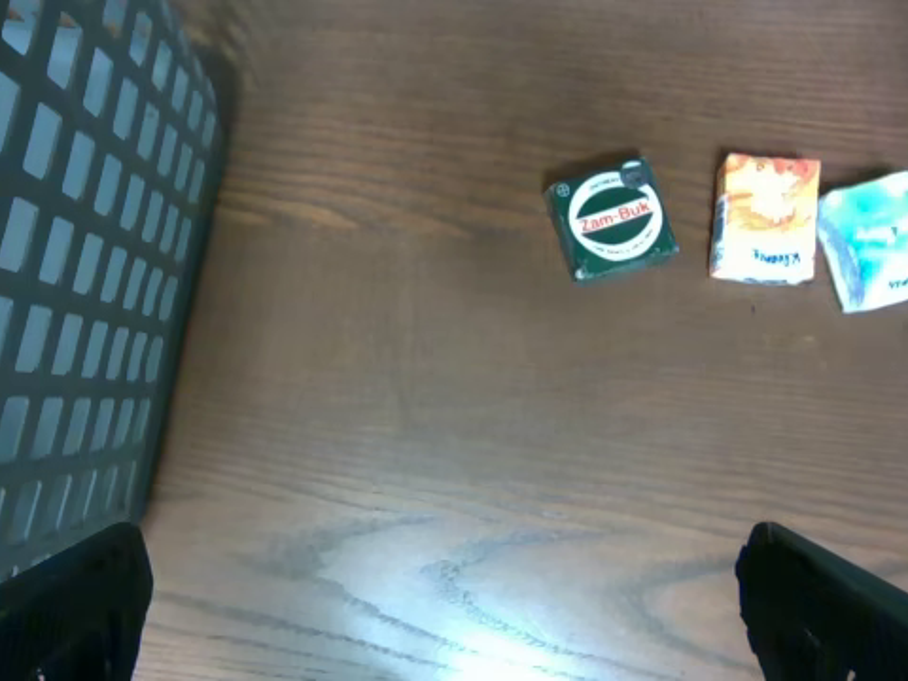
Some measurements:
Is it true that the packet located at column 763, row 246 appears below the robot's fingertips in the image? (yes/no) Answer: No
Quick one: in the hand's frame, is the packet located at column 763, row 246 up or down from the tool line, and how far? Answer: Down 3.6 centimeters
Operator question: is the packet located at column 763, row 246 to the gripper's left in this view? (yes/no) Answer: No
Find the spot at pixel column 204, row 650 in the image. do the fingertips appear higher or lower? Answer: Higher
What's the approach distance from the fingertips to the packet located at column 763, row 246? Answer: About 27.9 centimeters
